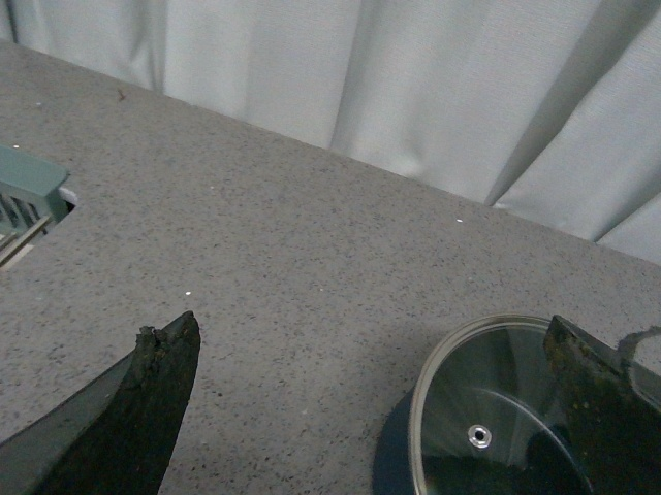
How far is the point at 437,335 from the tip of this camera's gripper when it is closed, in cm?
24.4

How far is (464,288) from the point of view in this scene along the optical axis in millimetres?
369

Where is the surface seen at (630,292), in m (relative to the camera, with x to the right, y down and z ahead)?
(0.307, 0.040, 0.417)

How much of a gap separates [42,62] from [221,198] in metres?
0.29

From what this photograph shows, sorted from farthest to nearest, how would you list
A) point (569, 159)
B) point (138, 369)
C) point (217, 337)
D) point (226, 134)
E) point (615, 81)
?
1. point (226, 134)
2. point (569, 159)
3. point (615, 81)
4. point (217, 337)
5. point (138, 369)

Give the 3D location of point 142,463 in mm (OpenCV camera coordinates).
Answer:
(-35, 39, 77)

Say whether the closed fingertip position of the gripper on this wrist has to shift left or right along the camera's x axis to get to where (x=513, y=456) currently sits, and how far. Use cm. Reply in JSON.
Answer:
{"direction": "right", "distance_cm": 11.1}

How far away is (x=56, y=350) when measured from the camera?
10.21 inches

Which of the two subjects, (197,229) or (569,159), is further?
(569,159)

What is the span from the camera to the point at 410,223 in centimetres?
41.3

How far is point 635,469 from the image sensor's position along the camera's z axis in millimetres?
75

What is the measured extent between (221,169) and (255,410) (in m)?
0.24

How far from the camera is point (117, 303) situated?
28.9 centimetres

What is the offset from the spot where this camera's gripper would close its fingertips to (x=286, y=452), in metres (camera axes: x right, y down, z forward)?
(-0.036, 0.101, 0.145)

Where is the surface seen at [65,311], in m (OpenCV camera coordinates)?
(-0.179, 0.040, 0.277)

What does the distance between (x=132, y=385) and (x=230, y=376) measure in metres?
0.21

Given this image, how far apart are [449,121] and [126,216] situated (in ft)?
1.01

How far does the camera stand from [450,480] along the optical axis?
0.25m

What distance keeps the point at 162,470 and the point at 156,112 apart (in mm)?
438

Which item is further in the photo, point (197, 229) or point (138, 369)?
point (197, 229)

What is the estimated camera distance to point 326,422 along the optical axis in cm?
26.3

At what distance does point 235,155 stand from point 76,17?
0.743ft

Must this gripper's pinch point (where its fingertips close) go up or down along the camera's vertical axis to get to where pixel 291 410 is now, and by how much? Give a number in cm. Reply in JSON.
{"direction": "down", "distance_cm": 8.3}

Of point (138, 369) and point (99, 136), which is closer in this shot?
point (138, 369)

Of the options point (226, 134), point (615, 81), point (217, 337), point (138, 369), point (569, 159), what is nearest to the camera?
point (138, 369)

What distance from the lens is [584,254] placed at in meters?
0.44

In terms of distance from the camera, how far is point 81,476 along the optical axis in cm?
6.1
